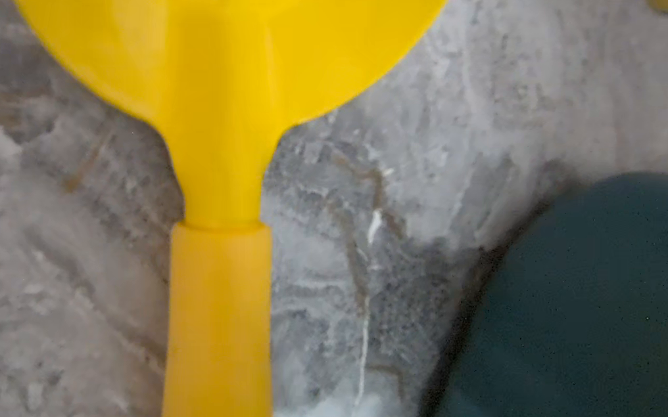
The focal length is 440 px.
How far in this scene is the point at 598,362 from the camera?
3.92 inches

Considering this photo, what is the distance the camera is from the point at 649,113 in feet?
0.476

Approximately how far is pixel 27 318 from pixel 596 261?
0.366 ft

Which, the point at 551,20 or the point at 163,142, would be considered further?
the point at 551,20

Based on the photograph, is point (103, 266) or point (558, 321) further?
point (558, 321)

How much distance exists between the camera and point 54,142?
0.061 metres

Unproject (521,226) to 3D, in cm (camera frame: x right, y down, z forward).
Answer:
(4.6, 0.5, 13.2)

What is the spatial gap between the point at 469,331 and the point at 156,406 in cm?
8.1

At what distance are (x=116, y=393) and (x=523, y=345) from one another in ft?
0.292

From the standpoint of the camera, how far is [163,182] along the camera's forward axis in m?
0.073

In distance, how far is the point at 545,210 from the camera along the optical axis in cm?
13.5

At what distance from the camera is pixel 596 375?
3.90 inches

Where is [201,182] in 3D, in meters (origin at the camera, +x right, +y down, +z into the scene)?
(-0.021, -0.004, 0.066)

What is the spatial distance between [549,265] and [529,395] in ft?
0.088

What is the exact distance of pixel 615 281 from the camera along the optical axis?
0.103 m

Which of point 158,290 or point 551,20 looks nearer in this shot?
point 158,290

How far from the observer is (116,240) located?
7.1cm

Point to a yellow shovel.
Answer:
(217, 328)
